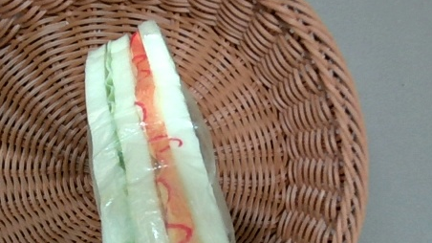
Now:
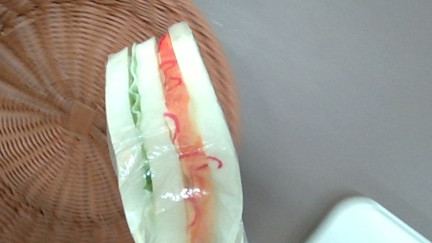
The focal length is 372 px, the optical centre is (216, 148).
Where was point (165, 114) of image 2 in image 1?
moved
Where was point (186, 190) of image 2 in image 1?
moved
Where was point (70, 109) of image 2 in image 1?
hidden
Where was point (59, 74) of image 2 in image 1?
hidden
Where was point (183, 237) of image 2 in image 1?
moved
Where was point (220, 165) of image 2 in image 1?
moved
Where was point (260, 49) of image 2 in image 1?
[374, 97]
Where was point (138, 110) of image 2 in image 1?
moved
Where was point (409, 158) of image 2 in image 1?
out of view
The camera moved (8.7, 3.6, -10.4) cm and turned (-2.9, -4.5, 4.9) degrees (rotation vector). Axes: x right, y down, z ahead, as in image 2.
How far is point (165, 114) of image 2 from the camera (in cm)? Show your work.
Same point in image 1: it moved, so can't triangulate
Depth ≈ 14.9 cm
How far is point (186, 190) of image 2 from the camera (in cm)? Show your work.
Same point in image 1: it moved, so can't triangulate
Depth ≈ 13.7 cm
